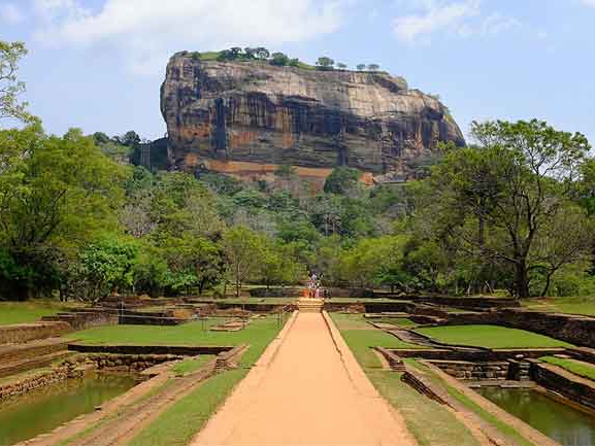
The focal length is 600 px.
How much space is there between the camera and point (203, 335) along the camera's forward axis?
23.4 m

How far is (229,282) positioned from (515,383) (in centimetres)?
3741

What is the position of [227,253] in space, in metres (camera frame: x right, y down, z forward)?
(-5.65, 2.49, 48.63)

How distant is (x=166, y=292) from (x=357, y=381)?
1403 inches

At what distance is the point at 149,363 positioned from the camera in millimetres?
19409

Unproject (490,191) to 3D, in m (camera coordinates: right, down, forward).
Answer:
(10.04, -1.66, 31.68)

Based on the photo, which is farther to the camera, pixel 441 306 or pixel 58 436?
pixel 441 306

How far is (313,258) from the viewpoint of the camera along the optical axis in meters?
75.9

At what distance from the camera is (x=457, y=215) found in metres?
34.3

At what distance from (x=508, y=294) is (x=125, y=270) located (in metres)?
23.9

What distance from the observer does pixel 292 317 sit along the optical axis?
1232 inches

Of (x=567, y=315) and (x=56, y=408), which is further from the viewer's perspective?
(x=567, y=315)

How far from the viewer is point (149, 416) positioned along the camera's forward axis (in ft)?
32.8

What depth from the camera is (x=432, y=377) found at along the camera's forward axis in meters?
14.9

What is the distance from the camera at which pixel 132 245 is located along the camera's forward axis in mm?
35440

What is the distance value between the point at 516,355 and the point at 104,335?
1523cm

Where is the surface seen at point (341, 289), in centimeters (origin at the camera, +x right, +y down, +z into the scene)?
(443, 671, 6058)

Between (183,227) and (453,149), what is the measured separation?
96.5ft

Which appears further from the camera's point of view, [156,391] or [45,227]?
[45,227]

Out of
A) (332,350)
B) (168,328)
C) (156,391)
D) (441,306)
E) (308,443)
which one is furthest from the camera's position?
(441,306)

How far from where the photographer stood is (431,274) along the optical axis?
42.8 meters

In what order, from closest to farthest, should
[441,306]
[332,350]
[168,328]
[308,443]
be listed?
[308,443] → [332,350] → [168,328] → [441,306]

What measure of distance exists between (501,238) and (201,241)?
877 inches
